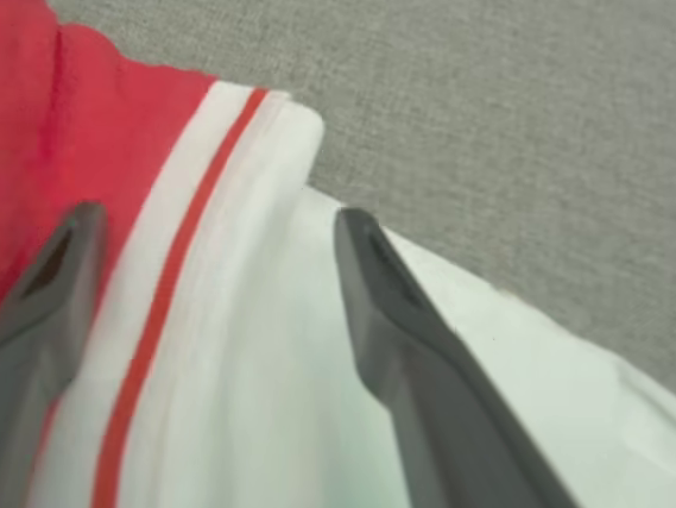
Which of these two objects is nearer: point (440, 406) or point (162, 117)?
point (440, 406)

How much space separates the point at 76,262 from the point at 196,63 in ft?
0.228

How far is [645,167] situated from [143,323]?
0.131 metres

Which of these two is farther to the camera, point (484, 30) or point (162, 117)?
point (484, 30)

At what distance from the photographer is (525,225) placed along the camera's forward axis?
143 millimetres

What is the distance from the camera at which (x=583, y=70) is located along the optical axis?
171 mm

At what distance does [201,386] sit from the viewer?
98 millimetres

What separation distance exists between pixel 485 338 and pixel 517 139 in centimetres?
5.5

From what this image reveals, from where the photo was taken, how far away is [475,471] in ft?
0.229

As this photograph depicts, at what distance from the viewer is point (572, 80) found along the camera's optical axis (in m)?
0.168

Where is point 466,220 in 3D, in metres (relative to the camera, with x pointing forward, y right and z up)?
(0.139, 0.028, 0.008)

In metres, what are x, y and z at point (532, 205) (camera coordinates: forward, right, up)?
(0.146, 0.045, 0.012)

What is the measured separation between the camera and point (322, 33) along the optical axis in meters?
0.150

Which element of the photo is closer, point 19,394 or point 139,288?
point 19,394

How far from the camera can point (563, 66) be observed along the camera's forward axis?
169 millimetres

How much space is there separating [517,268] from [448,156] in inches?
1.19

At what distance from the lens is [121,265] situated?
10.4cm

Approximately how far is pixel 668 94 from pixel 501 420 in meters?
0.138

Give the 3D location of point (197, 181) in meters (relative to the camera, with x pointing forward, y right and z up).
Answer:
(0.115, -0.028, 0.015)

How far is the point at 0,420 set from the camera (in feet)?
0.203

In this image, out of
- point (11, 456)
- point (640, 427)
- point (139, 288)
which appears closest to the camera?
point (11, 456)

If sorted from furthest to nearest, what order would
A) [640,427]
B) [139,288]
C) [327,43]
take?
[327,43], [640,427], [139,288]
